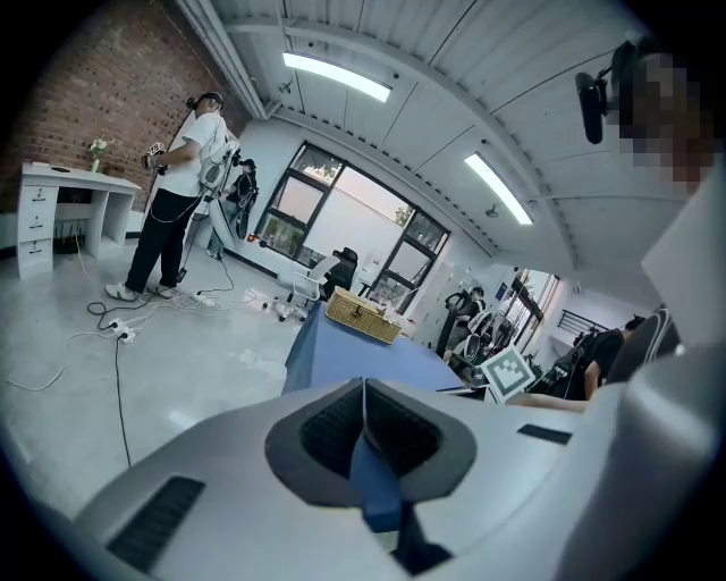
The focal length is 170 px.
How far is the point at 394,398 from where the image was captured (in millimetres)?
78

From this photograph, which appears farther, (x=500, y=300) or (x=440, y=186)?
(x=500, y=300)

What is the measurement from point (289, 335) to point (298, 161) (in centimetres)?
316.4

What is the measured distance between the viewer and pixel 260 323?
1574 millimetres

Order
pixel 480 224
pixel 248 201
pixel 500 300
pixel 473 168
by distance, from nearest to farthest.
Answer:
pixel 473 168
pixel 248 201
pixel 480 224
pixel 500 300

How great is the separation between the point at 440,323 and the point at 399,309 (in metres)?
0.950

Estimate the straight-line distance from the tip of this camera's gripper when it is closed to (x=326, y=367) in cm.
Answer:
29.4

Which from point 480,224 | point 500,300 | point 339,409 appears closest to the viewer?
point 339,409

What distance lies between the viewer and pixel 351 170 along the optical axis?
2.895 meters

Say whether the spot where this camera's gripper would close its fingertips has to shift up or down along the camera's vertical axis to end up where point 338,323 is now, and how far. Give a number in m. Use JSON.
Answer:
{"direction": "down", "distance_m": 0.060}

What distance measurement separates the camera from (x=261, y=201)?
2.701m

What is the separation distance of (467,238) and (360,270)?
97.70 inches

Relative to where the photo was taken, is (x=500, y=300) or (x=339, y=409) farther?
(x=500, y=300)

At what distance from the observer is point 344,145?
253.4 centimetres

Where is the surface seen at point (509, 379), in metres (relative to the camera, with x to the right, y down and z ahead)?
(0.215, 0.124, 0.183)

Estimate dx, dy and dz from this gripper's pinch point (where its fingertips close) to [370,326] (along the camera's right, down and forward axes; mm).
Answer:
(33, 76, 546)

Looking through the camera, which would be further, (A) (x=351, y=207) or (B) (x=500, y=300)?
(B) (x=500, y=300)

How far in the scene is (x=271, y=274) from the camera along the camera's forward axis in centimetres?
298.5

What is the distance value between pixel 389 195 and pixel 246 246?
2.914m

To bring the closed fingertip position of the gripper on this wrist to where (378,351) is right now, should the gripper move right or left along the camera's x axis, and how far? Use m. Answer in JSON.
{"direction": "right", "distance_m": 0.057}

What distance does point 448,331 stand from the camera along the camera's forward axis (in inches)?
35.81

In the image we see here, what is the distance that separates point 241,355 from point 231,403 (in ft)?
1.379

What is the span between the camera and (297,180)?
2.831 metres

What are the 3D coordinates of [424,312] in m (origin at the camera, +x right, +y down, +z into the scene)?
(1.246, 0.378, 3.151)

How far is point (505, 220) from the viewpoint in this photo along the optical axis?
229.0cm

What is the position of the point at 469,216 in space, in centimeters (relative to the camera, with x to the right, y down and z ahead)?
(219.3, -154.6, 292.9)

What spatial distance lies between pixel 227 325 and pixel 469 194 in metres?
3.709
